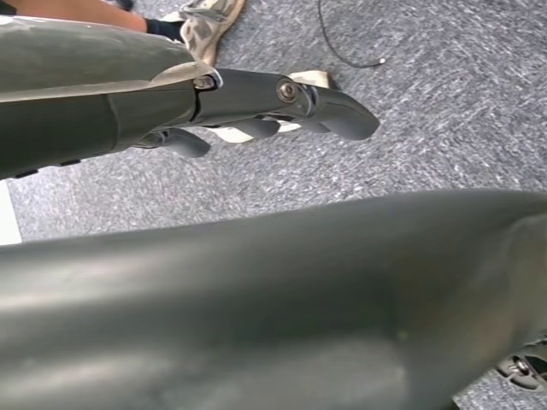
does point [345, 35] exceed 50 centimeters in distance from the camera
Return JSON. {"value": true}
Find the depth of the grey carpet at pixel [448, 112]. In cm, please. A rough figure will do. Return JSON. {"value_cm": 54}
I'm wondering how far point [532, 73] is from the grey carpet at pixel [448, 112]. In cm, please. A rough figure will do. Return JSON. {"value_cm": 10}
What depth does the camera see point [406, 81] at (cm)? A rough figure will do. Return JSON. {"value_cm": 58}
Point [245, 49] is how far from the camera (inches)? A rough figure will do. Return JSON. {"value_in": 31}
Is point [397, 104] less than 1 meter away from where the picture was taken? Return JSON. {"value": true}
